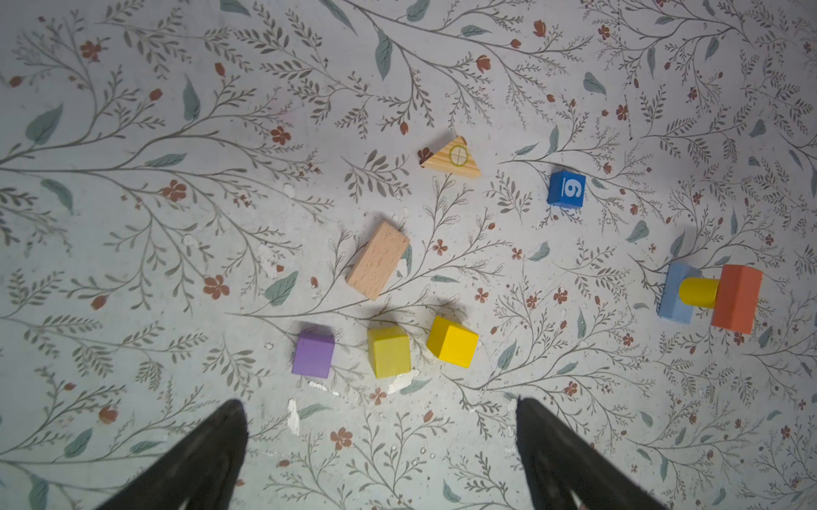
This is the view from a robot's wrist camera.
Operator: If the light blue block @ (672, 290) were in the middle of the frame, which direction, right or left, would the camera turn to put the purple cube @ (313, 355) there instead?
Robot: left
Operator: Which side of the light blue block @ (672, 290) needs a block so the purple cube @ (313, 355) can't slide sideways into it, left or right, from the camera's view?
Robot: left
